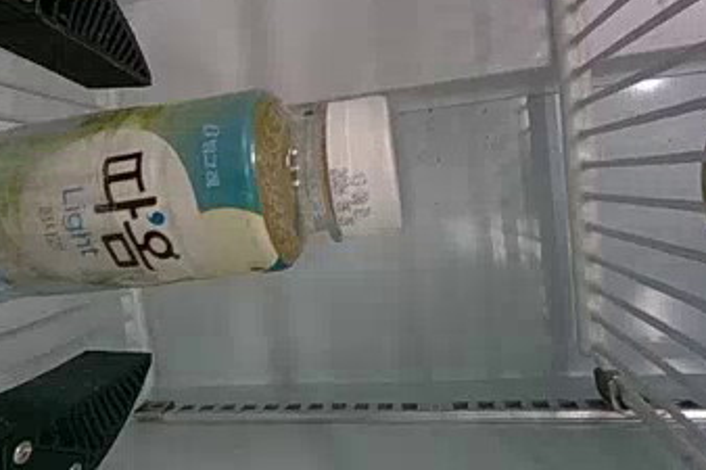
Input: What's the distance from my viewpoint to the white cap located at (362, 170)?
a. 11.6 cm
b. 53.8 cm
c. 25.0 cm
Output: a
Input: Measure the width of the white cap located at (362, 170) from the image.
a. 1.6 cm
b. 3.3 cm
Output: a
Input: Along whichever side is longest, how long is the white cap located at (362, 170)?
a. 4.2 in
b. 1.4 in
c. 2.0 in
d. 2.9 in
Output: b
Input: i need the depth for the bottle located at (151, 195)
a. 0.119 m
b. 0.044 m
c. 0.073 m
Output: a
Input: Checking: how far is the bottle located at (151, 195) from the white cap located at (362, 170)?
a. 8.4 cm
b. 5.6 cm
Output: b
